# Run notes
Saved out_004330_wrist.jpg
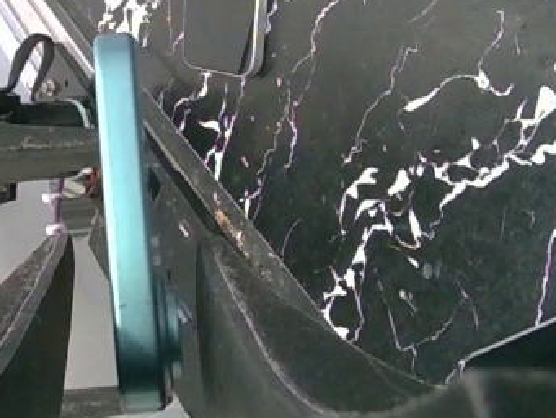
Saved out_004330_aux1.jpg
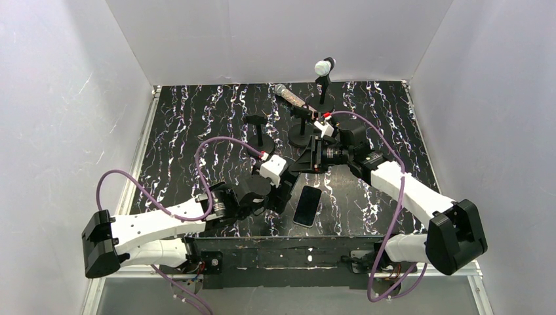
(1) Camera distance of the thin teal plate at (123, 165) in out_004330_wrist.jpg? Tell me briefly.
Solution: 12 centimetres or so.
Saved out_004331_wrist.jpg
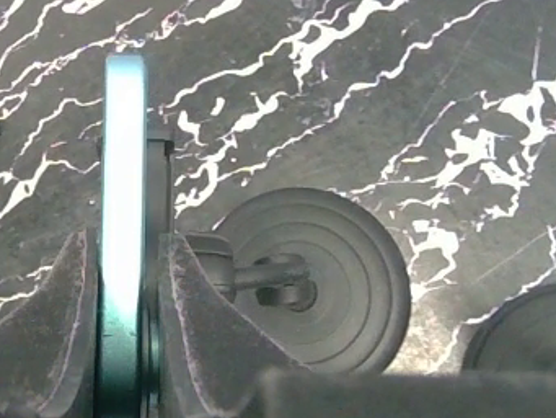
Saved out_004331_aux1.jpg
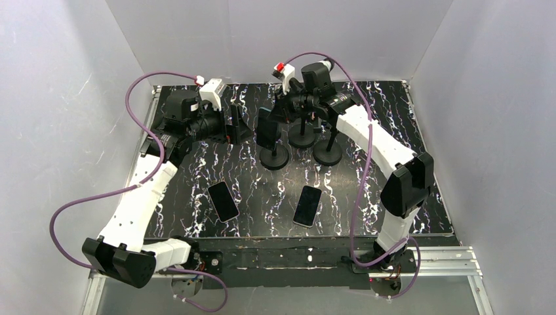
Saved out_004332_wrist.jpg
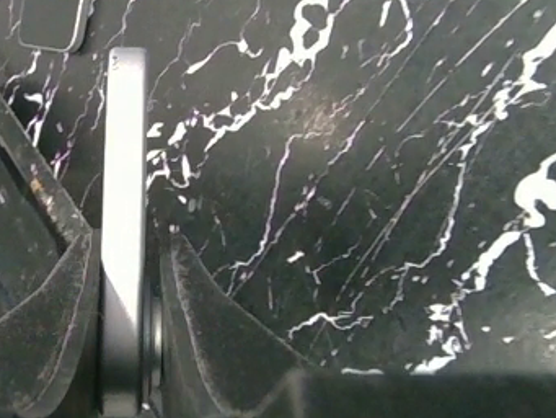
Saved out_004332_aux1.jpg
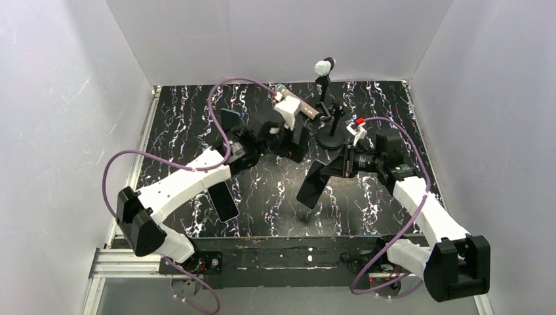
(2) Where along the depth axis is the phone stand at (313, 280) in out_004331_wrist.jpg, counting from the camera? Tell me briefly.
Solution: It's about 40 centimetres away.
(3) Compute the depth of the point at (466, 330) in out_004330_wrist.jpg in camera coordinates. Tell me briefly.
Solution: Around 32 centimetres.
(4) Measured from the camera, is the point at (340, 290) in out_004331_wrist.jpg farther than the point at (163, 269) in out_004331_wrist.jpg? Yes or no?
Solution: yes
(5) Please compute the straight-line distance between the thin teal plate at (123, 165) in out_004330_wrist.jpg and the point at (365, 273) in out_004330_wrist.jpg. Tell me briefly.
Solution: Just about 25 centimetres.
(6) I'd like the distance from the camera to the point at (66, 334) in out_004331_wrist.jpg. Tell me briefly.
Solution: About 9 centimetres from the camera.
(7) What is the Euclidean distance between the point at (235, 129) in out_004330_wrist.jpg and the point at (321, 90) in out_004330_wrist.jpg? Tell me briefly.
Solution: approx 7 centimetres
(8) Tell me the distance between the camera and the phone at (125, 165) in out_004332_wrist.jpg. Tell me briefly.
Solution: The phone at (125, 165) in out_004332_wrist.jpg sits about 12 centimetres away.
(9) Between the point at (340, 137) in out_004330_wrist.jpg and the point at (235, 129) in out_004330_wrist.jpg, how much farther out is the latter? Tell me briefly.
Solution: The gap is 6 centimetres.
